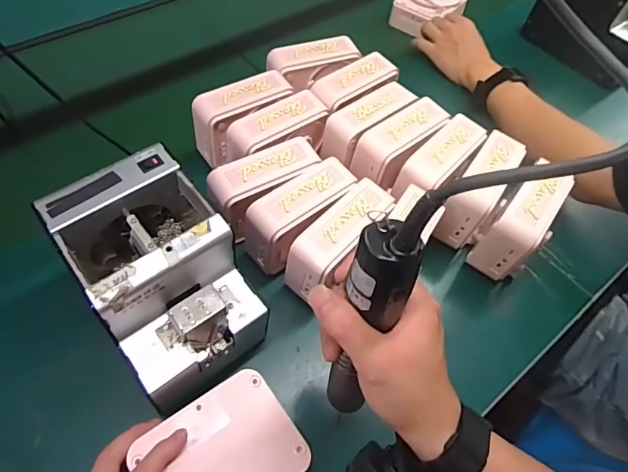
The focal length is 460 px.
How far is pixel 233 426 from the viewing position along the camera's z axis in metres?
0.397

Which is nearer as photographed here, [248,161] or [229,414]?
[229,414]

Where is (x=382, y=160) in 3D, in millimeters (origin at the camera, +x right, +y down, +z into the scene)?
(77, -88, 530)

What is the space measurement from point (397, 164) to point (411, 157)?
17 mm

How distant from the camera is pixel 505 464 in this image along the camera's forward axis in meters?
0.331

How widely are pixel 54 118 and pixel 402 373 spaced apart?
2.077ft

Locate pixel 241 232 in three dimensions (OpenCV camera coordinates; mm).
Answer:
(-83, -5, 517)

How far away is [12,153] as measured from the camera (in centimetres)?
62.0

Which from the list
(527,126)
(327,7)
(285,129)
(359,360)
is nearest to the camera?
(359,360)

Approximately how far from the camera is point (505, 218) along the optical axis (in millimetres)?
489

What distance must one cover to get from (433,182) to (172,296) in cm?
29.8

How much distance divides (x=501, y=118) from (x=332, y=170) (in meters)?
0.323

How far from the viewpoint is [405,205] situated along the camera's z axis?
0.482 metres

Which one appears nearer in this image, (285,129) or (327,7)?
(285,129)

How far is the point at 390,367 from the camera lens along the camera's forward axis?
0.975 ft

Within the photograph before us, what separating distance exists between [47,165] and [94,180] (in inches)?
14.03

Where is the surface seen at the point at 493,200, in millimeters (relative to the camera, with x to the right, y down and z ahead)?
(190, -40, 503)

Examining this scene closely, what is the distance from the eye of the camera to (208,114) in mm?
525

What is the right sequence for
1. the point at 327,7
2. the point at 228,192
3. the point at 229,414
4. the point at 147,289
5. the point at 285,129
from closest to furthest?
the point at 147,289, the point at 229,414, the point at 228,192, the point at 285,129, the point at 327,7

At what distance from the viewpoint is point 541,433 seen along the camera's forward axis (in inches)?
34.50

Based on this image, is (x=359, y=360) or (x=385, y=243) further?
(x=359, y=360)

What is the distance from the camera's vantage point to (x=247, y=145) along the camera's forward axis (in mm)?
513

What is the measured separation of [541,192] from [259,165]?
30.4cm
